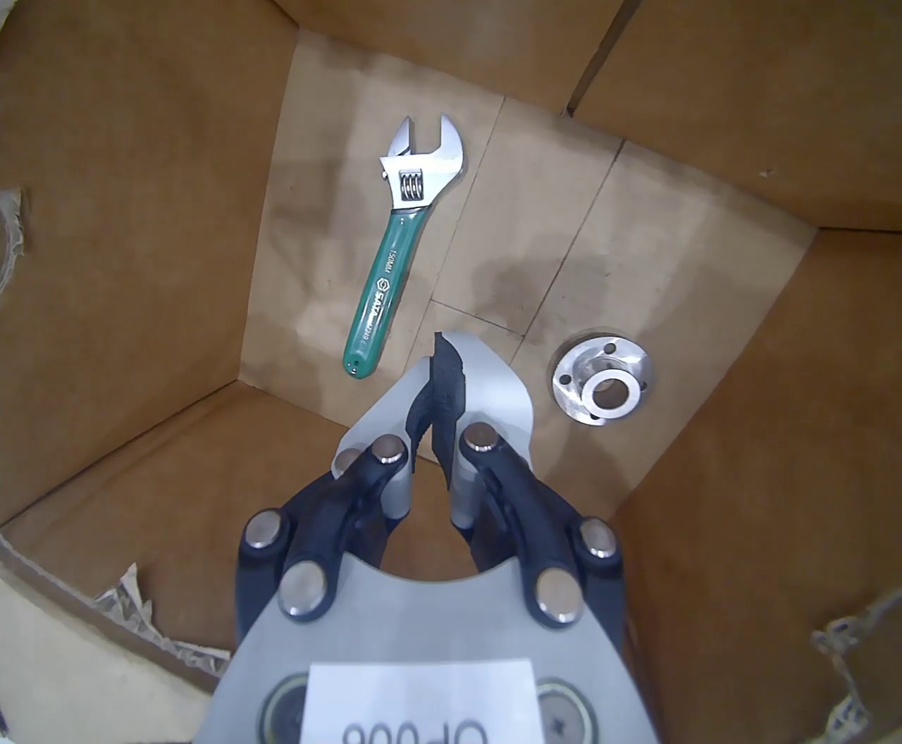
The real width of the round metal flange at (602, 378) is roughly 0.048 metres.
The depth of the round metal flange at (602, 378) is 0.179 metres.
